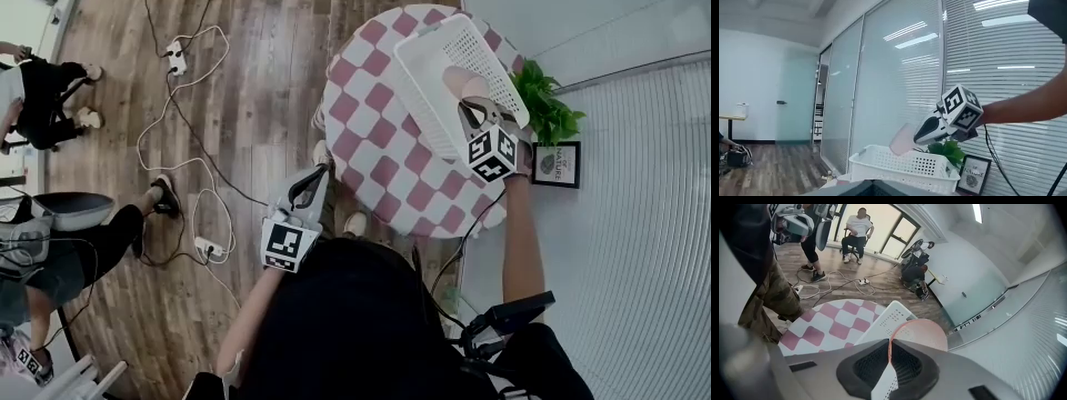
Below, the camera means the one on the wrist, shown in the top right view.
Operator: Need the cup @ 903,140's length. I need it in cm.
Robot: About 10.9 cm.
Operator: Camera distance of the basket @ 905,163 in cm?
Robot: 61.0 cm from the camera.
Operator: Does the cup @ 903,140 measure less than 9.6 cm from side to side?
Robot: yep
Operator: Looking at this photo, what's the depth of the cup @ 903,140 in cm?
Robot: It's 41.9 cm away.
